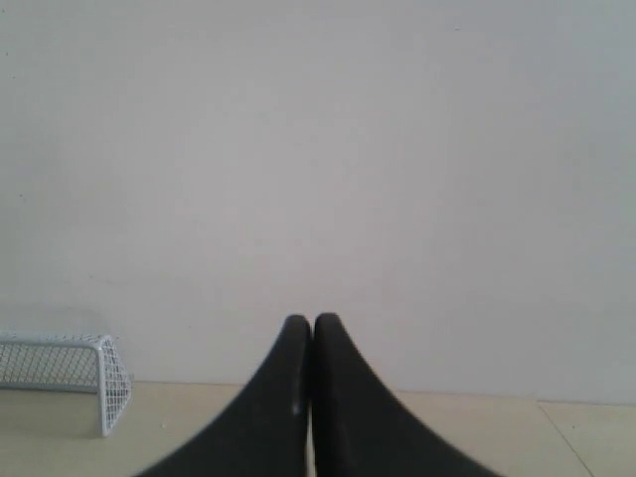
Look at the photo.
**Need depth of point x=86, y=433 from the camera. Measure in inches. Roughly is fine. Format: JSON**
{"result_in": 23}

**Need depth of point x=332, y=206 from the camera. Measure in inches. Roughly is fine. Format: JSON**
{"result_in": 25}

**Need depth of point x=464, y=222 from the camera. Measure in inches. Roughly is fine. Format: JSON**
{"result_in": 25}

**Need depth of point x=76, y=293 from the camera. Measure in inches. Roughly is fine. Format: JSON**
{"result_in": 26}

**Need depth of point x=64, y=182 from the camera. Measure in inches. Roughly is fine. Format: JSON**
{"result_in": 25}

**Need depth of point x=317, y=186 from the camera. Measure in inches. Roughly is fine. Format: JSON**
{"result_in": 25}

